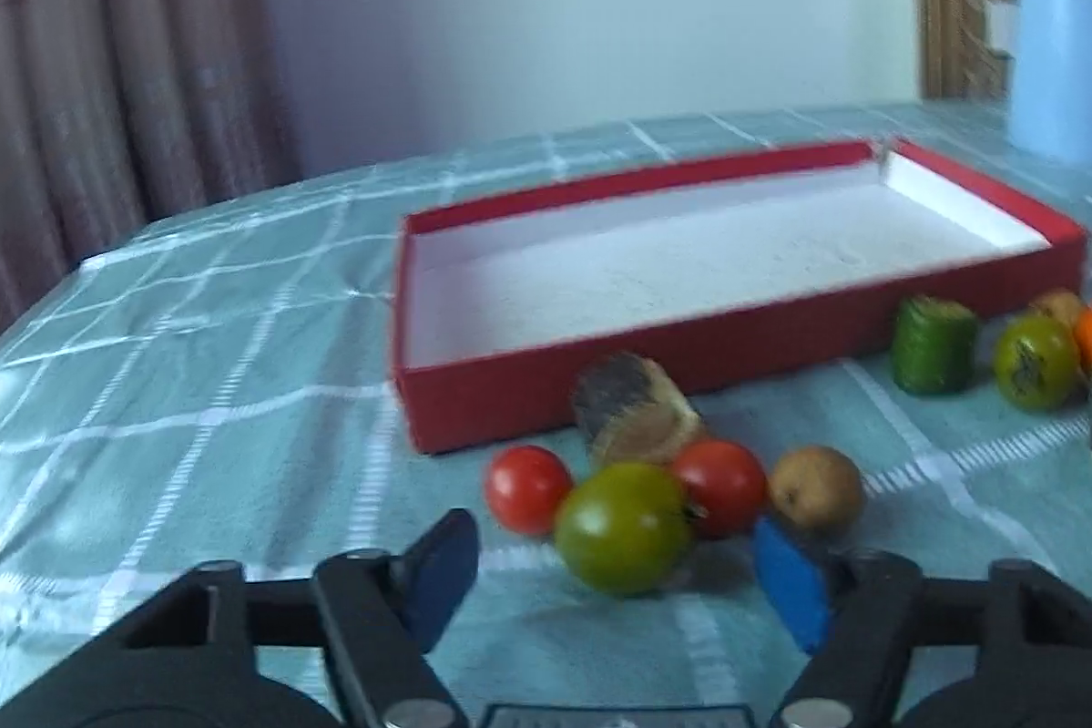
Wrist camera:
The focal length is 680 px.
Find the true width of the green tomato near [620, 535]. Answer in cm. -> 3.0
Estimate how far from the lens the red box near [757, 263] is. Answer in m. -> 0.333
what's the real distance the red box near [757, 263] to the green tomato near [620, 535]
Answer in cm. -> 21.1
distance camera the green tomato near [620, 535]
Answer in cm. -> 15.5
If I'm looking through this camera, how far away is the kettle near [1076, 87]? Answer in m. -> 0.467
